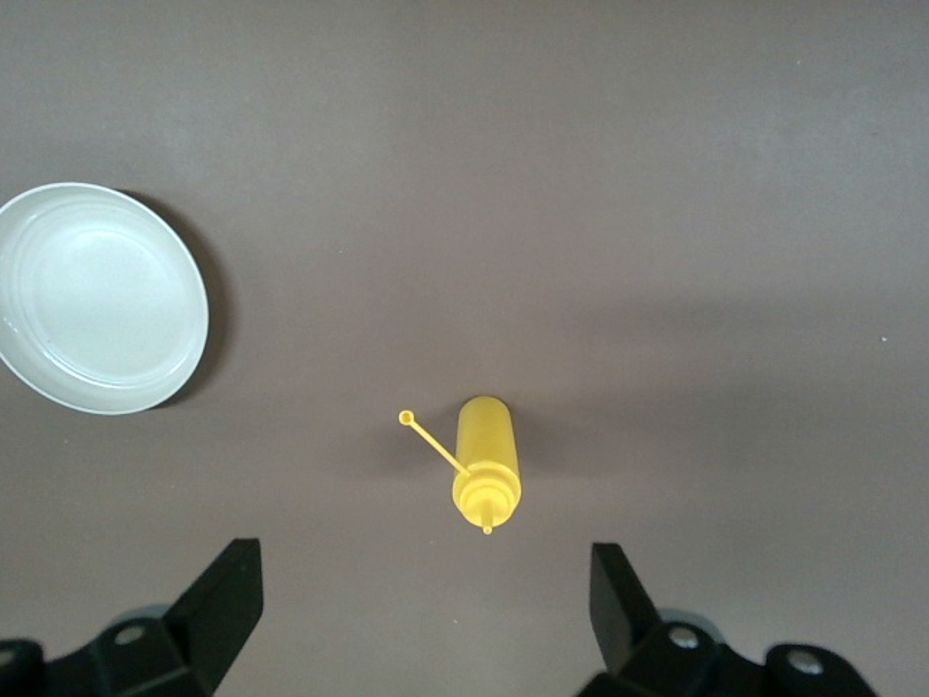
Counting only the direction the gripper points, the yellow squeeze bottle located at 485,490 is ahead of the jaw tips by 20 centimetres.
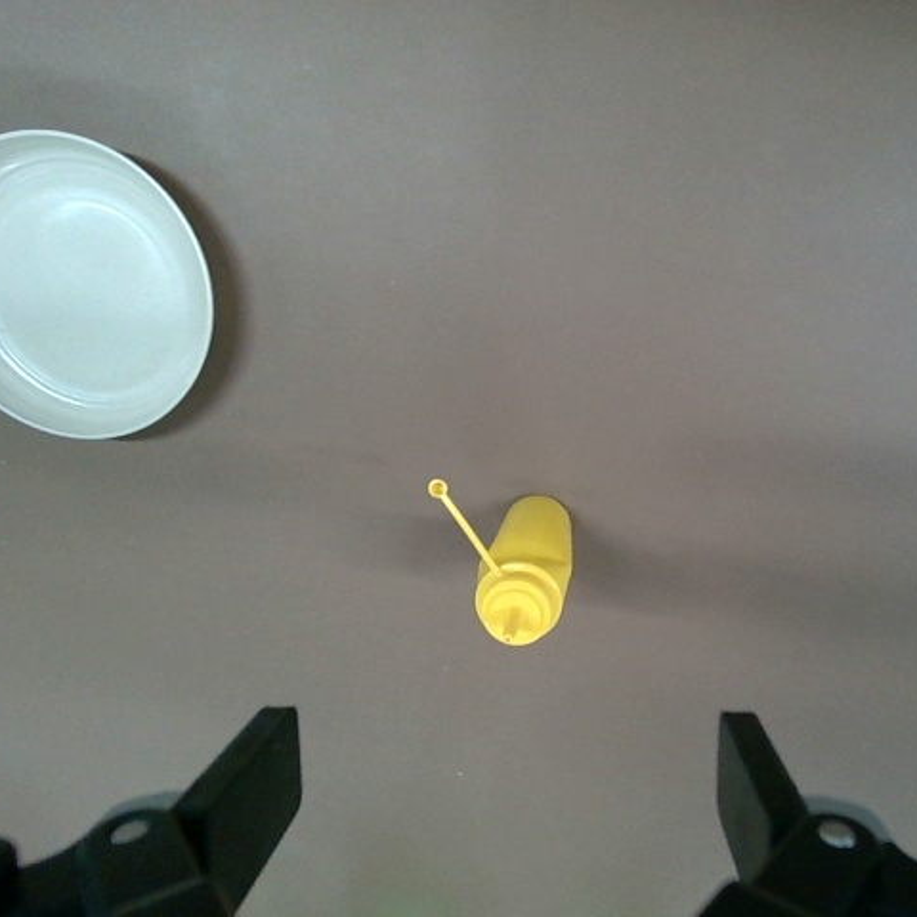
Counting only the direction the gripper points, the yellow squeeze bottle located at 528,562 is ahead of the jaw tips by 25 centimetres.
